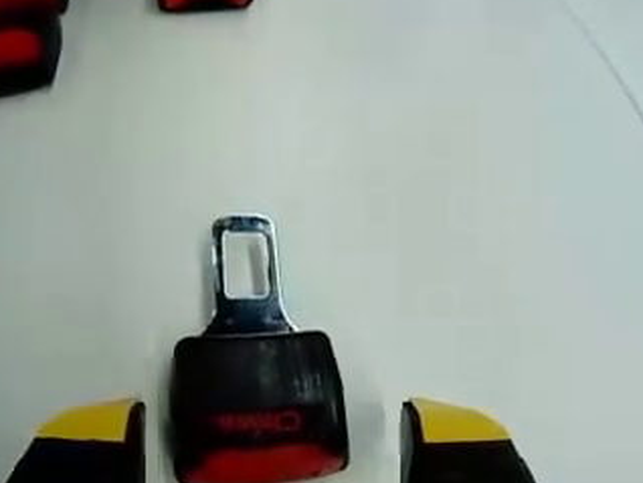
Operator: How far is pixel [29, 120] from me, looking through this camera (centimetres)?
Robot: 15.3 centimetres
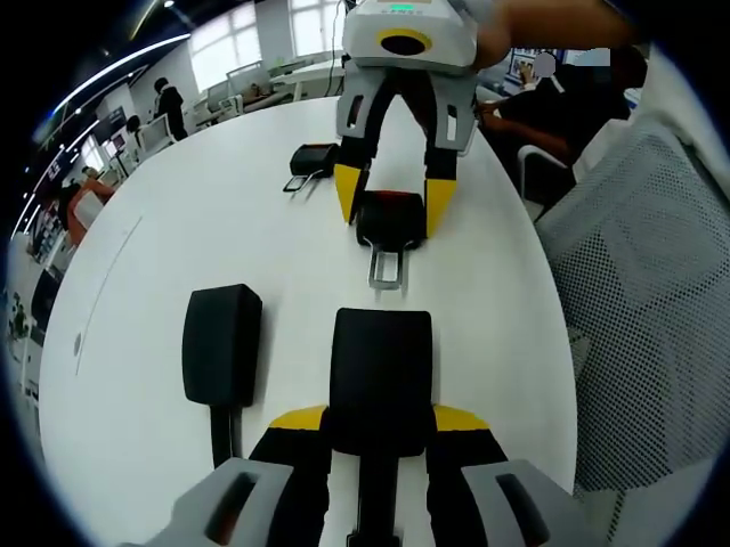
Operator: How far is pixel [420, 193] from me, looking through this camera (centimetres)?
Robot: 21.4 centimetres
